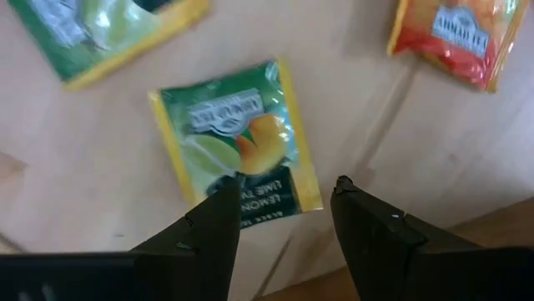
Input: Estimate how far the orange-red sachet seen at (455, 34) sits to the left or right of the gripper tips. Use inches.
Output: Right 2.9 in
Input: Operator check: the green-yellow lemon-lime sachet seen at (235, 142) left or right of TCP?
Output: Left
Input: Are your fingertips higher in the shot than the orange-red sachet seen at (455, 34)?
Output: No
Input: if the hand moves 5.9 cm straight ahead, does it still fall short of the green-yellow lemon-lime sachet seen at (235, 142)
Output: No
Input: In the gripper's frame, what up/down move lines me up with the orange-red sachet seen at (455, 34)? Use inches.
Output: Up 2.4 in
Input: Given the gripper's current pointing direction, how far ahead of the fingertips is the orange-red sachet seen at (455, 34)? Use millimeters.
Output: 34 mm
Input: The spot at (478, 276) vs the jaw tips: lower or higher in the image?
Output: Lower
